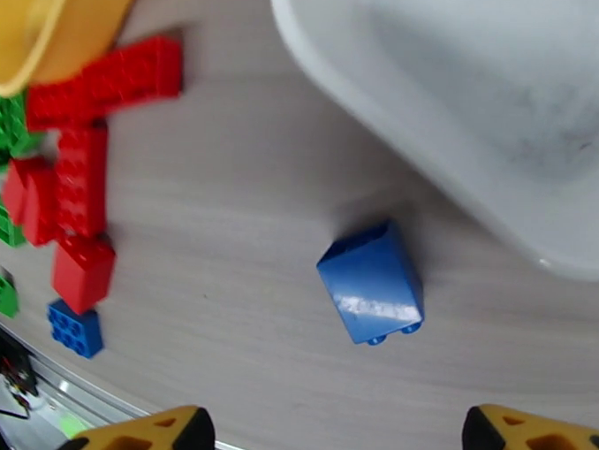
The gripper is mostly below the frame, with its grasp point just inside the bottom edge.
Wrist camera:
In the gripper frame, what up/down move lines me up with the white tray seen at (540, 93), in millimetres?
The up/down offset of the white tray seen at (540, 93) from the tool axis, in gripper coordinates, is 82 mm up.
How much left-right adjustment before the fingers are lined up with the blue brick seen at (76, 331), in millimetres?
To line the gripper up with the blue brick seen at (76, 331), it needs to move 195 mm to the left.
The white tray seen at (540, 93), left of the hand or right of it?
From the hand's current position, the white tray seen at (540, 93) is to the right.
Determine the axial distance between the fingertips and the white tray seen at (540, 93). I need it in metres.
The white tray seen at (540, 93) lies ahead of the gripper tips, along the gripper axis, by 0.095 m.
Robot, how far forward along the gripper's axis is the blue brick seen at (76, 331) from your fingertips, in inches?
The along-axis distance from the fingertips to the blue brick seen at (76, 331) works out to 3.9 in.
